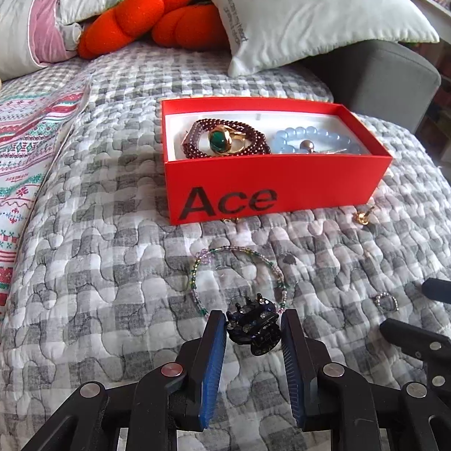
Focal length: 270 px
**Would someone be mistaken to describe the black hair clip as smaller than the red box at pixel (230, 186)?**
no

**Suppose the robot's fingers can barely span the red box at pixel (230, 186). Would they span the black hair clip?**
yes

